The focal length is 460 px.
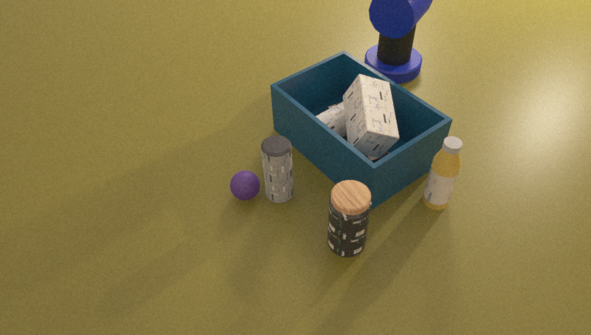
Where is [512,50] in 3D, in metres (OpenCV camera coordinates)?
(0.572, -0.307, 1.204)

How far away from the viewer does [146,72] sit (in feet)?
3.863

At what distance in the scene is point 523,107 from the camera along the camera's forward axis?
104.5 cm

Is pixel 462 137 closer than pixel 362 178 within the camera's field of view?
No

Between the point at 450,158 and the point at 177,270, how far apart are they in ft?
1.631

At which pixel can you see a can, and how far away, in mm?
(277, 168), 795 mm

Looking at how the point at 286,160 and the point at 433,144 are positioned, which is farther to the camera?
the point at 433,144

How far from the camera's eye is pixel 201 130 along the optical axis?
1.020 m

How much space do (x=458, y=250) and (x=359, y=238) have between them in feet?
0.607

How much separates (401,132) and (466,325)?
416mm

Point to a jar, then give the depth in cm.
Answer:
[348,218], 70.0 cm

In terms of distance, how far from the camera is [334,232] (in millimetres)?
745

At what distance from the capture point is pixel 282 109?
3.072ft

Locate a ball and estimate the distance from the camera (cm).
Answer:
[244, 185], 83.8 cm

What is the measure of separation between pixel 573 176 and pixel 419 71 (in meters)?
0.422

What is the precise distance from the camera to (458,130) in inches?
39.29

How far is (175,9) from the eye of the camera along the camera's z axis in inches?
55.35

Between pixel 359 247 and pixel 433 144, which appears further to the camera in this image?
pixel 433 144

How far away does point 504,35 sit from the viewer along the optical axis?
1254 millimetres

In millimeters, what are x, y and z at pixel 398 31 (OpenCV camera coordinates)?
(229, -304, 1020)

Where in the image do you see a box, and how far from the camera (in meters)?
[370, 116], 0.836 meters
